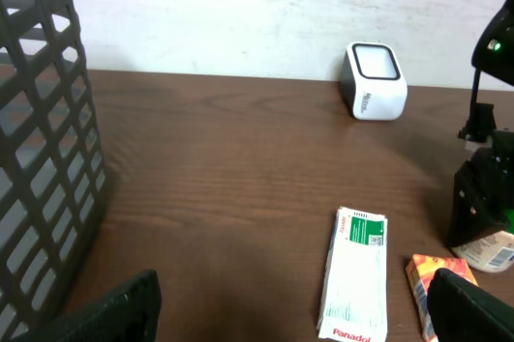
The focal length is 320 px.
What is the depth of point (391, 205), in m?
0.379
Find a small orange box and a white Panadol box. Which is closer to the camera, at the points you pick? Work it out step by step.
Small orange box: pixel (424, 265), depth ~ 28.8 cm
White Panadol box: pixel (353, 308), depth ~ 25.5 cm
Compare the depths: 25.5 < 28.8
Closer: white Panadol box
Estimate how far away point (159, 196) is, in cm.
34.5
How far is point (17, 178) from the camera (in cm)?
16.8
